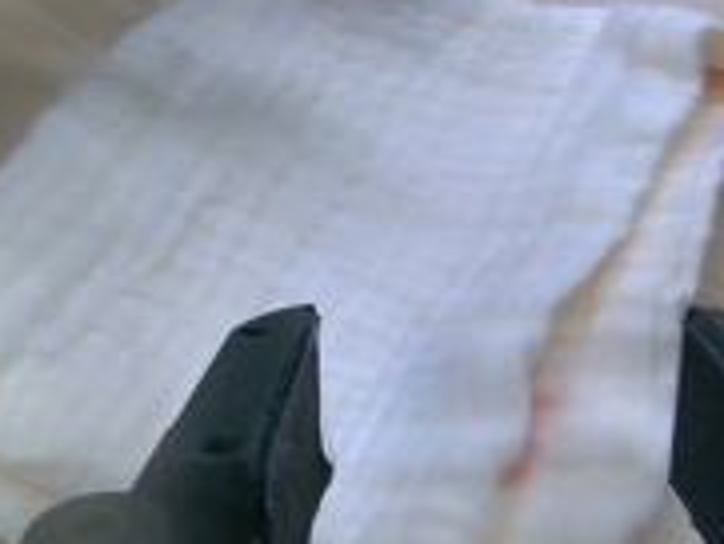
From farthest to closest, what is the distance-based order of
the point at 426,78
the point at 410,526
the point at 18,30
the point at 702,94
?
the point at 18,30, the point at 426,78, the point at 702,94, the point at 410,526

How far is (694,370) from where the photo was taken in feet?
0.298

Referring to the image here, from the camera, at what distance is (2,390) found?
15.4cm

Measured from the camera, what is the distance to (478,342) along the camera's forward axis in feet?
0.484

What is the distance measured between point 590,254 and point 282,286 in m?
0.056

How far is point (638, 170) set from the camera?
0.498 feet

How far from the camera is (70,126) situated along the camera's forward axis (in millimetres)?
188

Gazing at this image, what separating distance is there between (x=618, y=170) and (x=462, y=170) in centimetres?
3.0

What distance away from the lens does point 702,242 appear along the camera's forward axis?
14.8cm

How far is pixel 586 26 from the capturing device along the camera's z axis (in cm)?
17.2

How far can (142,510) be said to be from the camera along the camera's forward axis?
0.068 meters

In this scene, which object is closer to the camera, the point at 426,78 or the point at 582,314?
the point at 582,314

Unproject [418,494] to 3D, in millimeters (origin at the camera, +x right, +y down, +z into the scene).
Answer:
(9, 36, 138)

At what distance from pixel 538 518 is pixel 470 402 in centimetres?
2.2

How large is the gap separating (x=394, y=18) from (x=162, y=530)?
14.3 centimetres

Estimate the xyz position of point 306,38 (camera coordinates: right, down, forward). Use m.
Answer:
(-0.011, -0.050, 0.189)

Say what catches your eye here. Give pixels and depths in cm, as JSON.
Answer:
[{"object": "cloth", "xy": [338, 182], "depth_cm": 17.2}]
